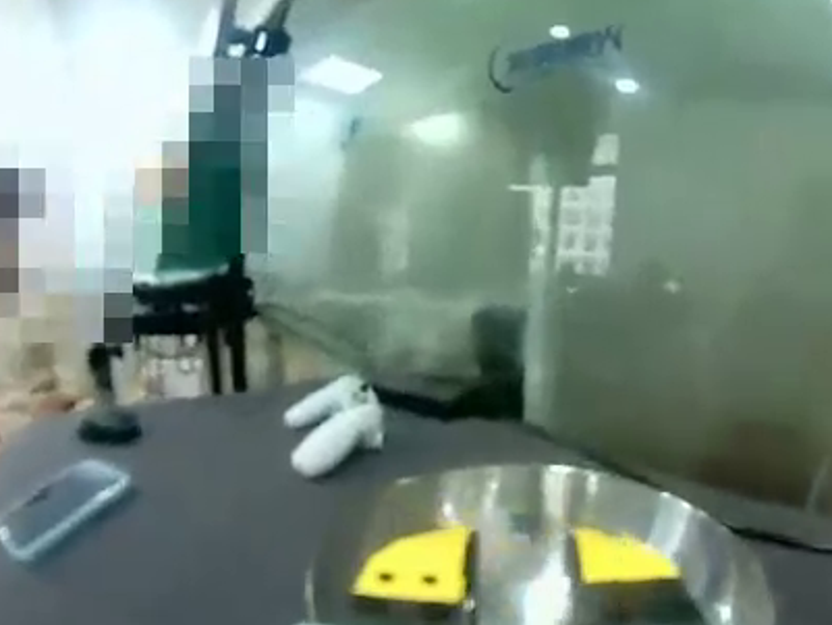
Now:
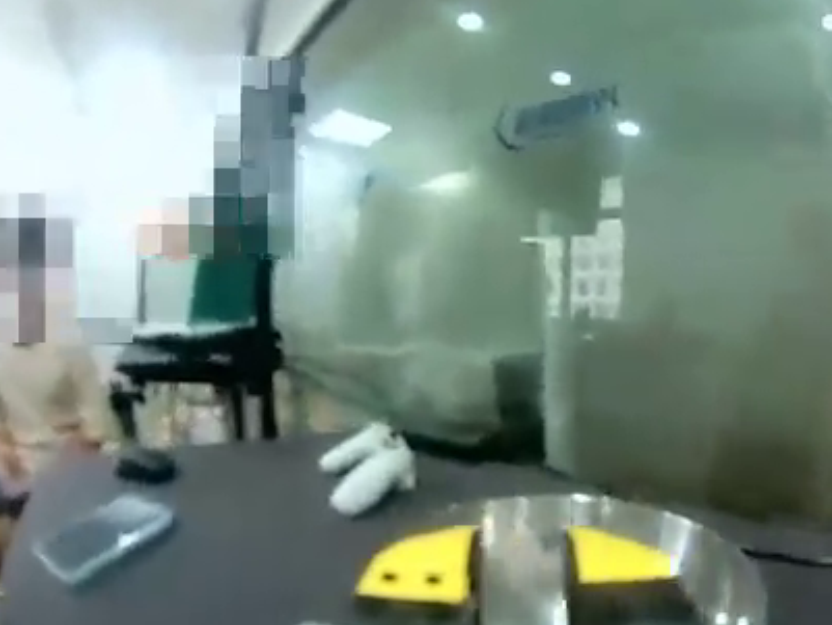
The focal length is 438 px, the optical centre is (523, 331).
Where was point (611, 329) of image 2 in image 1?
[598, 285]
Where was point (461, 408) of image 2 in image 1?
[440, 360]
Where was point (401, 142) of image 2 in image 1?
[390, 85]
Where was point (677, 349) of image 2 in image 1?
[668, 311]
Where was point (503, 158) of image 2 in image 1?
[494, 101]
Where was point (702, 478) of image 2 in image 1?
[688, 446]
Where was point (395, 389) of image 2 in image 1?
[373, 340]
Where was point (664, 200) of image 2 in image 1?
[664, 154]
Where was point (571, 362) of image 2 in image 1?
[555, 316]
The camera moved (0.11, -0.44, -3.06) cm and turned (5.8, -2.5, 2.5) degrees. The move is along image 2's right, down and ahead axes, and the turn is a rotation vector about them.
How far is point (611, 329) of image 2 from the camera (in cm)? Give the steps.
In image 1: (598, 285)
Lens distortion: small
With the camera's turn undone = (598, 285) rotated by (-5.8, 2.5, -2.5) degrees = (616, 326)
Disparity in x = 616 - 611 = 5 px, too small to triangulate
Depth by eye ≈ 58.3 cm
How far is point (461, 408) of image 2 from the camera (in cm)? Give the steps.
In image 1: (440, 360)
Lens distortion: small
With the camera's turn undone = (440, 360) rotated by (-5.8, 2.5, -2.5) degrees = (461, 408)
Disparity in x = 461 - 461 = 0 px, too small to triangulate
Depth by eye ≈ 80.5 cm
